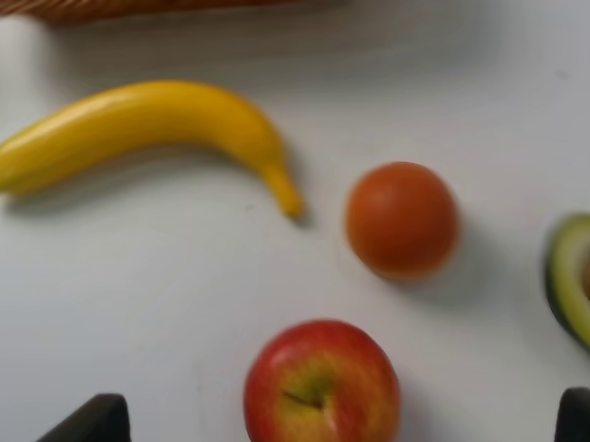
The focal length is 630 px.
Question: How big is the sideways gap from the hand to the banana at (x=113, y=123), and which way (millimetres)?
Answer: left by 122

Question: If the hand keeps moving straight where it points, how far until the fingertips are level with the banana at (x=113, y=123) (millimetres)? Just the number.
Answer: 286

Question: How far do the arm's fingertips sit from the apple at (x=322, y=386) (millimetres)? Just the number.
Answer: 177

